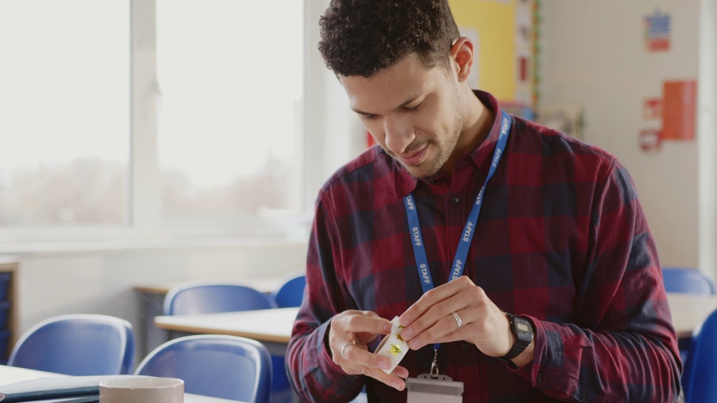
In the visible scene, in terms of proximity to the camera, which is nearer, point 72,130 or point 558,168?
point 558,168

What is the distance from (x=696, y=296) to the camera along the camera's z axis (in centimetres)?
355

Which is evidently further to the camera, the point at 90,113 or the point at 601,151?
the point at 90,113

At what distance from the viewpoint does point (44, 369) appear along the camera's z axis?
8.06 feet

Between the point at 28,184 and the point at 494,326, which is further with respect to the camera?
the point at 28,184

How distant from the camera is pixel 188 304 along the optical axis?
3384 mm

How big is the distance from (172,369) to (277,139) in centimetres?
334

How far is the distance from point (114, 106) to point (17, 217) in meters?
0.71

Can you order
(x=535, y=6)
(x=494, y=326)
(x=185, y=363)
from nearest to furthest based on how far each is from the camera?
(x=494, y=326) → (x=185, y=363) → (x=535, y=6)

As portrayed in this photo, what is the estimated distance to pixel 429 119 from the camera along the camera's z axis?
1506 millimetres

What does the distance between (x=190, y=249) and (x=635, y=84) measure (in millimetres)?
2675

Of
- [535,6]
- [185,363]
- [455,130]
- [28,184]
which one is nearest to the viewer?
[455,130]

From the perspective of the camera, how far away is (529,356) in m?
1.39

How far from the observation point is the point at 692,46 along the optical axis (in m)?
5.14

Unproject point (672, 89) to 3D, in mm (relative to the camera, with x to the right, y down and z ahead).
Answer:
(1740, -619, 5225)

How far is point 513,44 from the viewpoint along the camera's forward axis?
5.77 meters

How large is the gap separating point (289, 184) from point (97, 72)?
4.08 feet

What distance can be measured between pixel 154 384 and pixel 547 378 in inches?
22.5

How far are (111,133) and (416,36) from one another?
3382mm

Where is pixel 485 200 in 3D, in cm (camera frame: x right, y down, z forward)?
(22, 0, 162)

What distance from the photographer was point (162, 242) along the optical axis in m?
4.71

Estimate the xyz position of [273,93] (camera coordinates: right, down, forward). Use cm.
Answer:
(-46, -59, 523)

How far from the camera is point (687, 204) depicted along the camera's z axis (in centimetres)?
518
